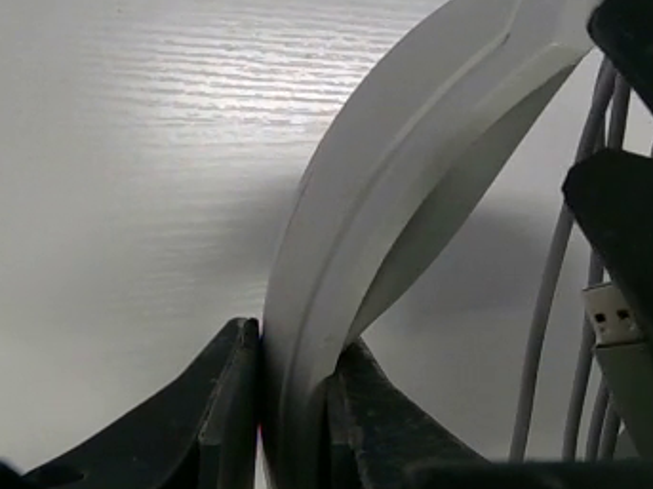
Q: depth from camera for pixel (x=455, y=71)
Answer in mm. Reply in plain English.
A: Relative to the camera, pixel (x=455, y=71) sits at a depth of 114 mm.
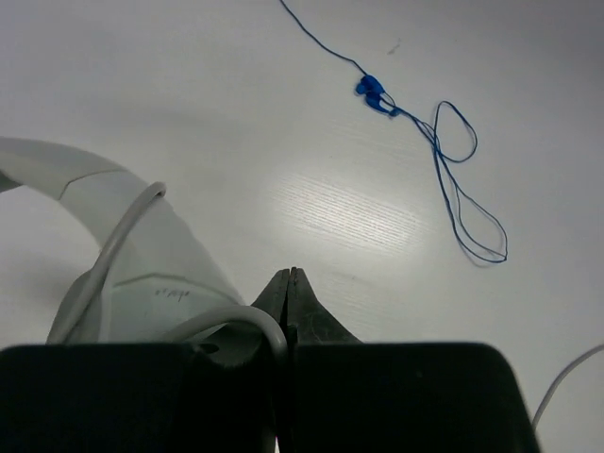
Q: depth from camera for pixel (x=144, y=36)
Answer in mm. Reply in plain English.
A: Relative to the camera, pixel (x=144, y=36) sits at a depth of 392 mm.
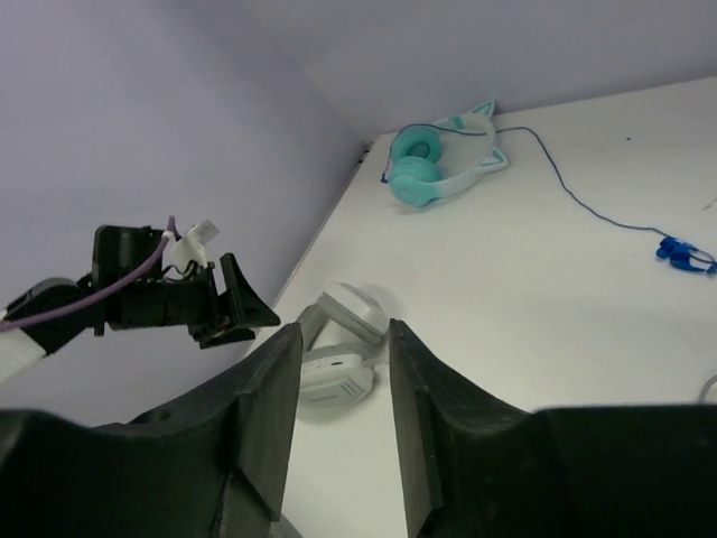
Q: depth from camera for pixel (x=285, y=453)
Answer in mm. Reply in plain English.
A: Relative to the camera, pixel (x=285, y=453) sits at a depth of 117 mm.
